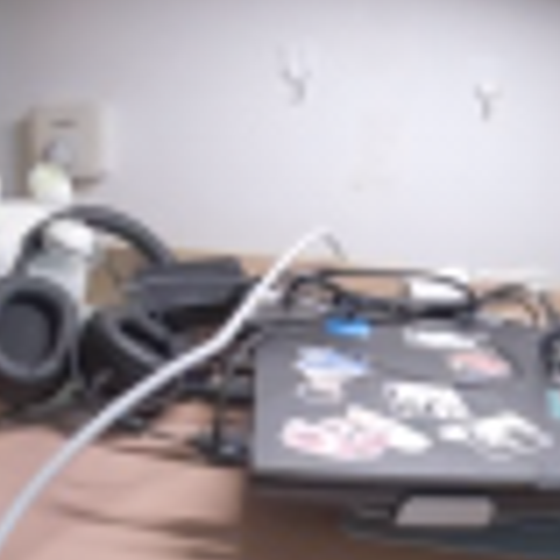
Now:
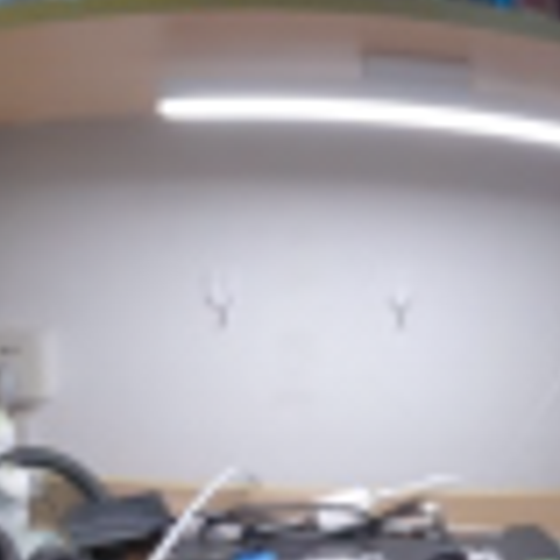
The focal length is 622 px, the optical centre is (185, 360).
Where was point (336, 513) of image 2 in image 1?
[433, 286]
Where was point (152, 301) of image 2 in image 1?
[223, 72]
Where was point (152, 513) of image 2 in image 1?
[230, 275]
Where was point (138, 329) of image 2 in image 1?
[207, 102]
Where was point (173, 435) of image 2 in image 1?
[242, 217]
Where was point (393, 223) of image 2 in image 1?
[481, 12]
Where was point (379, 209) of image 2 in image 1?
out of view
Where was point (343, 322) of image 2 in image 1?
[428, 106]
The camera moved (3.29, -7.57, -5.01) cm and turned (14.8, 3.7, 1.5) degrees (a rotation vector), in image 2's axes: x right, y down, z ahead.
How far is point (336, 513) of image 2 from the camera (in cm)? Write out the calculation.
Same point in image 1: (433, 286)
Lens distortion: too large to triangulate
Depth by eye ≈ 53.3 cm
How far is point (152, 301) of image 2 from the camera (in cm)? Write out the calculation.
Same point in image 1: (223, 72)
Lens distortion: too large to triangulate
Depth by eye ≈ 75.7 cm
